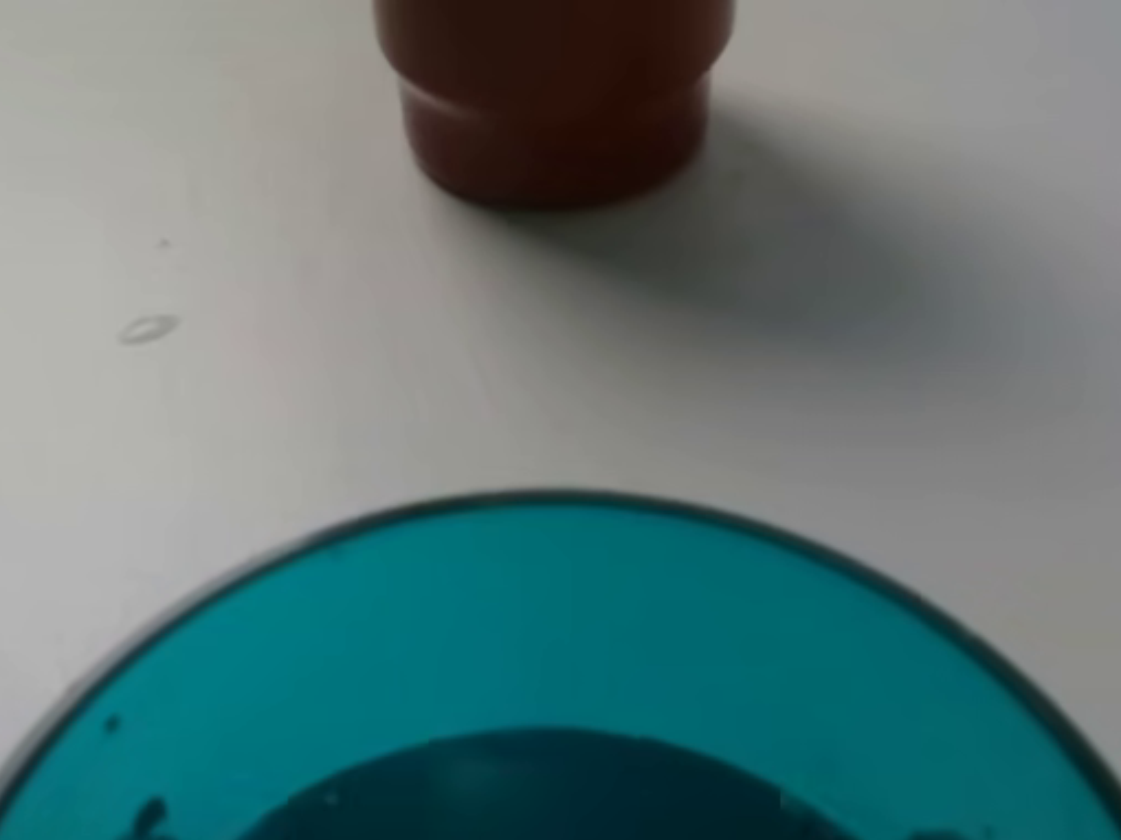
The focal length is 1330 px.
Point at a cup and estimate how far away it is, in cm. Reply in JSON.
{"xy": [539, 104], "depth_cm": 26.6}
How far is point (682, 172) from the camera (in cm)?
29.2
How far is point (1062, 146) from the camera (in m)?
0.289
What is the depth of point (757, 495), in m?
0.232
